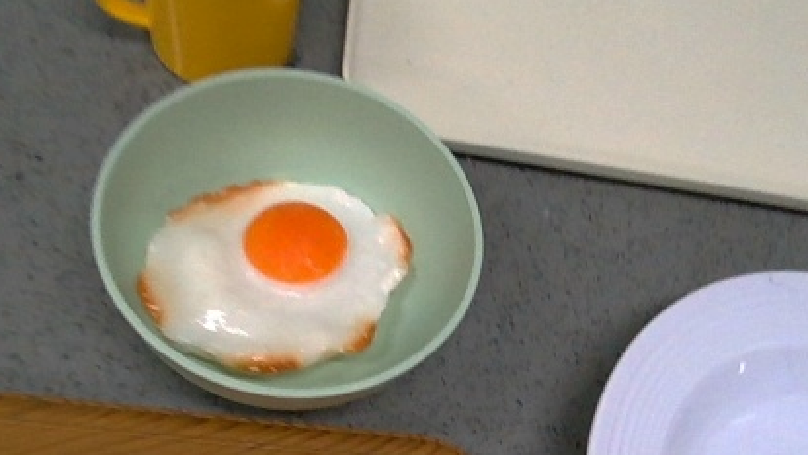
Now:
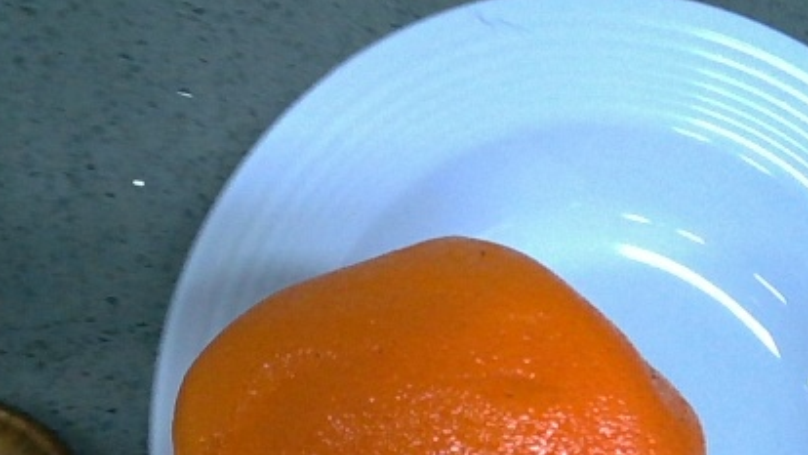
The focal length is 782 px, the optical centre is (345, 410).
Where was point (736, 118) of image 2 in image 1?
out of view
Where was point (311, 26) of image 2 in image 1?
[641, 269]
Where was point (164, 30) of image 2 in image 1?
[556, 256]
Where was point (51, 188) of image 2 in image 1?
[488, 331]
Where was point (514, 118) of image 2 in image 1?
[784, 339]
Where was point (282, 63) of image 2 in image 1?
[623, 287]
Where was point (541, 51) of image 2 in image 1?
[802, 305]
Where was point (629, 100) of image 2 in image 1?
out of view
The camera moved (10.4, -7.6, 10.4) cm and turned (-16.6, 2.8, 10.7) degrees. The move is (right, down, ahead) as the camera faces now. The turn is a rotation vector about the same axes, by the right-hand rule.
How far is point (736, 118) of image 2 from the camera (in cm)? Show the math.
Same point in image 1: out of view, so can't triangulate
Depth ≈ 19.8 cm
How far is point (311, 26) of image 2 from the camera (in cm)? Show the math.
Same point in image 1: (641, 269)
Lens distortion: small
With the camera's turn undone = (641, 269) rotated by (16.6, -2.8, -10.7) degrees = (572, -36)
Disparity in x = 572 - 311 = 261 px
Pixels from centre = 572 - 345 = 227 px
Depth = (focal length · move right - pixels from centre · move ahead) / disparity = (782 · 10.4 - 227 · 10.4) / 261 = (8132.8 - 2360.8) / 261 = 5772 / 261 = 22.1 cm
